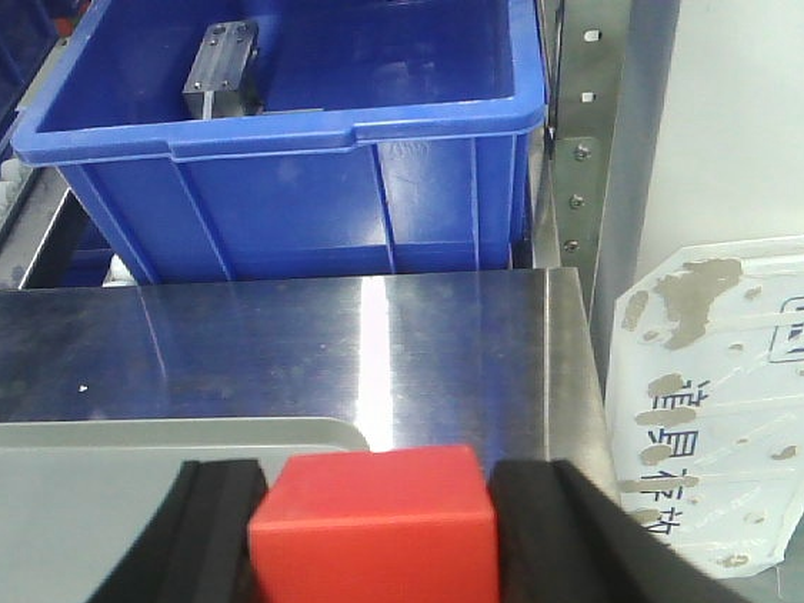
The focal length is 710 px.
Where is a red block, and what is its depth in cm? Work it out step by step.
Position in the image: (376, 546)
Opposite edges: (257, 575), (495, 564)
Apparent span = √((495 − 257)² + (575 − 564)²) = 238 px
Physical span ≈ 3.1 cm
Depth = focal length × physical span ÷ apparent span = 710 × 3.1 ÷ 238 = 9.2 cm
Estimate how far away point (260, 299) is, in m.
0.55
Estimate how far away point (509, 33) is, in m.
0.50
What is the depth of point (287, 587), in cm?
9.4
